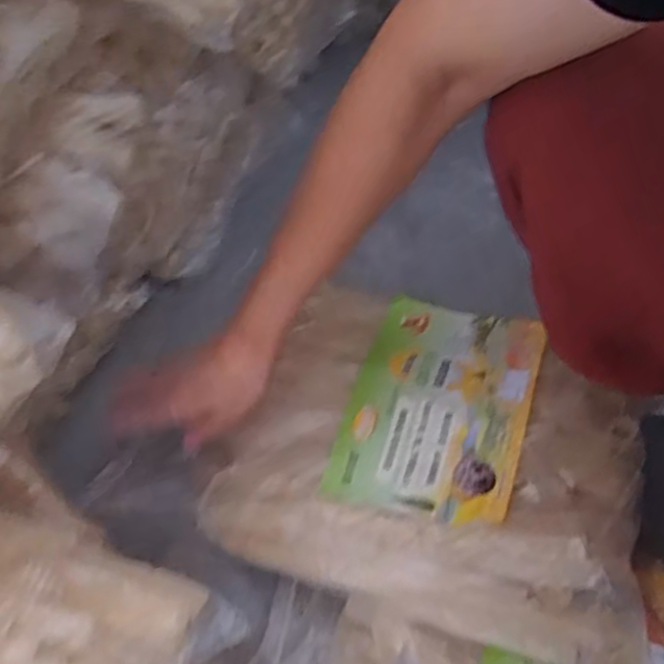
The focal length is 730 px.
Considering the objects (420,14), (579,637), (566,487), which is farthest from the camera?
(566,487)

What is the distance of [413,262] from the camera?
0.793m

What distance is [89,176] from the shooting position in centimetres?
54.1

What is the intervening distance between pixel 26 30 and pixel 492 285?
1.713ft

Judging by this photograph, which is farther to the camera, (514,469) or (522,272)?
(522,272)

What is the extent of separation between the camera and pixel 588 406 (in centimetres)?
58.1

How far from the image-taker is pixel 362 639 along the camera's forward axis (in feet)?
1.777

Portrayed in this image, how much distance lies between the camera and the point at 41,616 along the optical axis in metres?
0.427

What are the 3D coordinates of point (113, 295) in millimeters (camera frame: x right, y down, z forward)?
(-193, -32, 654)

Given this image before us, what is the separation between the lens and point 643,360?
0.500 metres

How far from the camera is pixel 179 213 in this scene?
732 mm

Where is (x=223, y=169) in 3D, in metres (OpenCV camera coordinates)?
(-0.111, -0.166, 0.761)

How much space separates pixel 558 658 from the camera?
1.586ft

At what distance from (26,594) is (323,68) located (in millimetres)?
597

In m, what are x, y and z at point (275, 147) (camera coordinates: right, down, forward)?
(-0.061, -0.199, 0.804)

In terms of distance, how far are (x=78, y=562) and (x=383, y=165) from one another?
1.018 feet

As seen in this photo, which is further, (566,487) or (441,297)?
(441,297)

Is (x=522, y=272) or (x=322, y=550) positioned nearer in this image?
(x=322, y=550)

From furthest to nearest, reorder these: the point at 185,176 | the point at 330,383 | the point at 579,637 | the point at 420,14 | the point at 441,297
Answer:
the point at 441,297
the point at 185,176
the point at 330,383
the point at 579,637
the point at 420,14

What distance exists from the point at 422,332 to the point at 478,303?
197 millimetres

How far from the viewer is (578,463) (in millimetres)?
544

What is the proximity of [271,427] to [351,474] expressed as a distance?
0.079 meters

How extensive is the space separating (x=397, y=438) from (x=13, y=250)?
12.59 inches
